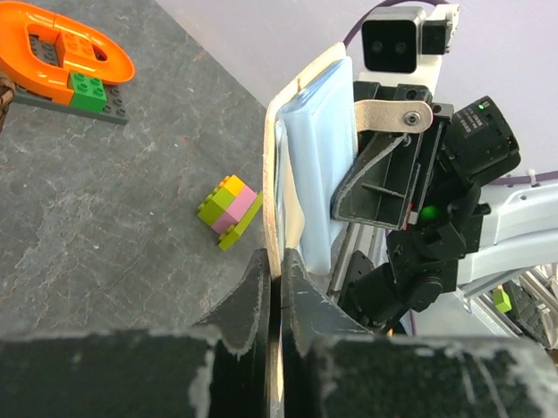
Distance, the spot at pixel x=352, y=276 to the spot at pixel x=233, y=26 (cm)? Number only. -> 48.8
What's the range from the camera to the spot at pixel x=233, y=26 (cm)? Number only. -> 69.5
Depth reading at the spot at pixel x=408, y=90 (cm)? Number only. -> 26.3
Which one is farther, camera-wise: the spot at pixel x=322, y=147 or the spot at pixel x=41, y=382? -> spot at pixel x=322, y=147
The spot at pixel x=348, y=163: less than 9.9 centimetres from camera? Yes or no? -> No
Give me the direct distance from the spot at pixel x=322, y=147 to the spot at pixel x=470, y=158. (in cm) Number only. -> 20.4
is the spot at pixel x=470, y=158 more distant from the lens than the spot at pixel x=352, y=276
Yes or no? -> No
